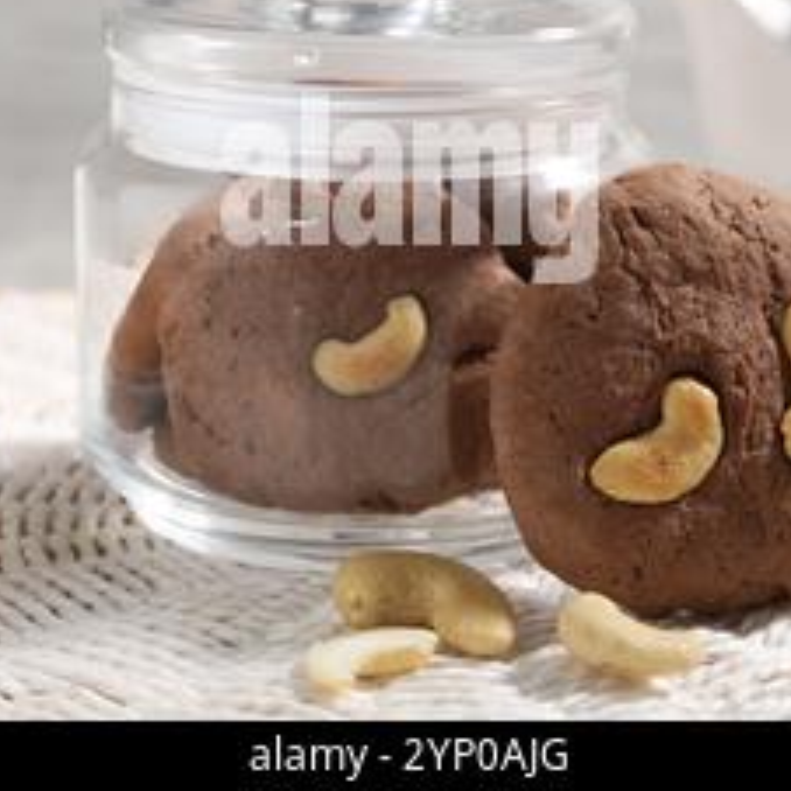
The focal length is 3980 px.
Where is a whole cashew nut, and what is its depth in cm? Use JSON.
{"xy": [425, 600], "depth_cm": 64.8}
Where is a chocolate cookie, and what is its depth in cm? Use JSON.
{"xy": [701, 400], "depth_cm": 65.0}
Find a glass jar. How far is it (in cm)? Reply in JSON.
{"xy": [337, 173], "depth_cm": 67.1}
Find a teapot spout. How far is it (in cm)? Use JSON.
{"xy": [736, 50], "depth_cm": 87.8}
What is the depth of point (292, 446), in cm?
67.3
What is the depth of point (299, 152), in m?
0.674
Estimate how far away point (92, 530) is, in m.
0.708
